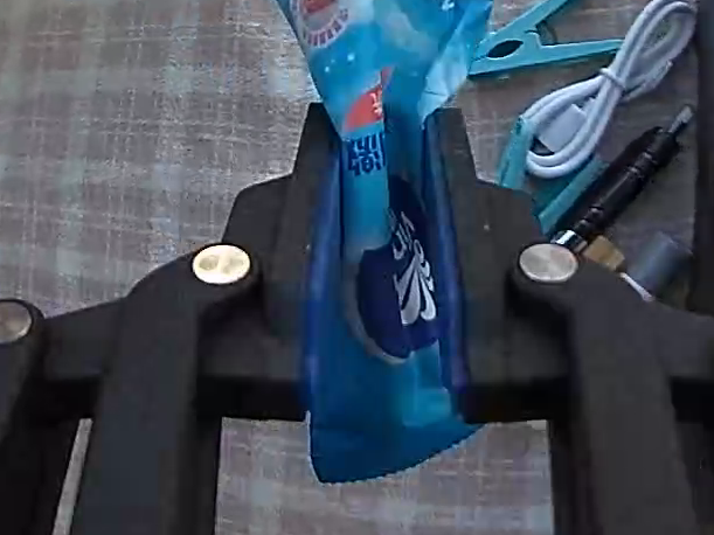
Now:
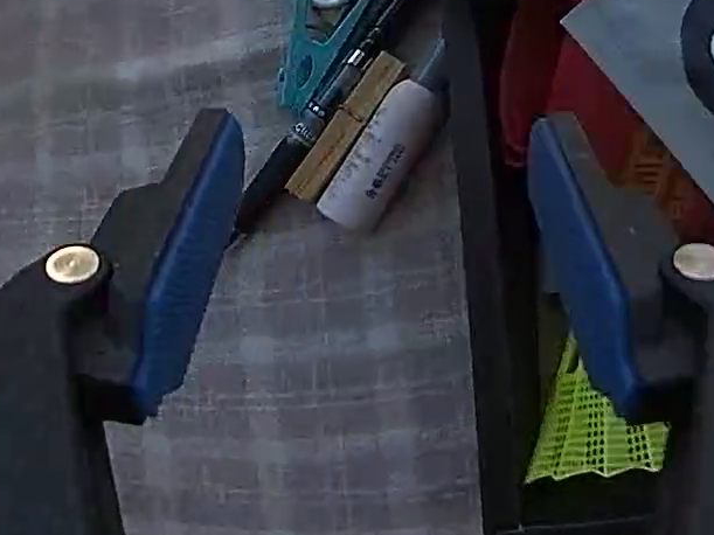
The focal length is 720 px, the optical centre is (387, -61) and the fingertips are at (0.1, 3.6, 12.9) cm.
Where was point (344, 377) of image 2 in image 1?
out of view
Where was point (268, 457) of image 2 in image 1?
out of view
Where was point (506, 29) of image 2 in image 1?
out of view
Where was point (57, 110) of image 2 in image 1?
[182, 213]
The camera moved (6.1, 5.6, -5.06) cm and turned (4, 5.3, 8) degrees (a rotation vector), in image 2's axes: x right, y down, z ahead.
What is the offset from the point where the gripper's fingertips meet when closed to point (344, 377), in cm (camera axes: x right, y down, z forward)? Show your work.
Match in image 1: out of view, so can't triangulate
Depth by eye ≈ 21.1 cm
Right of the camera ≈ -1.5 cm
Down from the camera ≈ 14.9 cm
Offset = (right, down, depth) - fingertips = (-1.5, 14.9, 21.1) - (0.1, 3.6, 12.9) = (-1.6, 11.3, 8.2) cm
Between the fingers? no
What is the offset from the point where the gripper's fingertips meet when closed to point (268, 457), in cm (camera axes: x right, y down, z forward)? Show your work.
Match in image 1: out of view, so can't triangulate
Depth by eye ≈ 20.3 cm
Right of the camera ≈ -4.2 cm
Down from the camera ≈ 18.3 cm
Offset = (right, down, depth) - fingertips = (-4.2, 18.3, 20.3) - (0.1, 3.6, 12.9) = (-4.3, 14.7, 7.4) cm
Between the fingers? no
